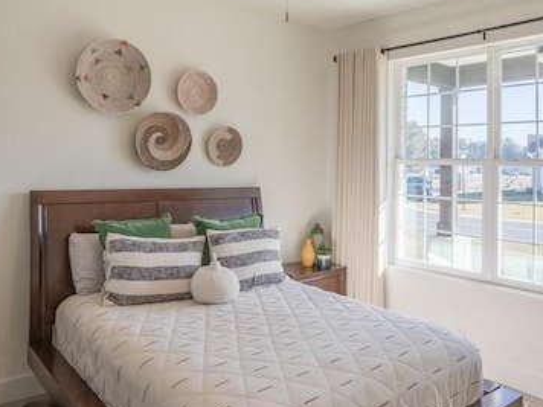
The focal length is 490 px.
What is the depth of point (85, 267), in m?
2.838
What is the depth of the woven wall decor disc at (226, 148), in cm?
363.5
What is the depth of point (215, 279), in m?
2.627
